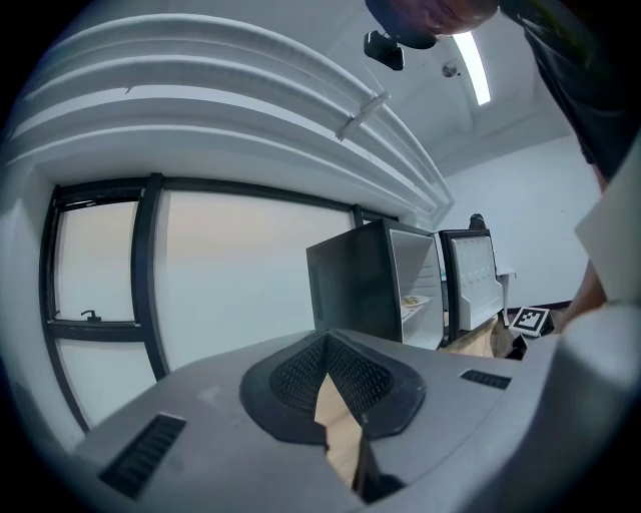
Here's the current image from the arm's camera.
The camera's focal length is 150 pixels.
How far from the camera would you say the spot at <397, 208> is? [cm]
Approx. 173.8 centimetres.

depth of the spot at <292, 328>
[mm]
Approx. 967 millimetres.

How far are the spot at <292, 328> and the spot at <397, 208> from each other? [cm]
Approx. 175.1 centimetres.

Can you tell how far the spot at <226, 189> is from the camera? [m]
Approx. 0.860 metres.

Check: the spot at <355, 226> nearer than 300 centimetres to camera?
Yes.

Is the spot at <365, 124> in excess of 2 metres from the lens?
No.

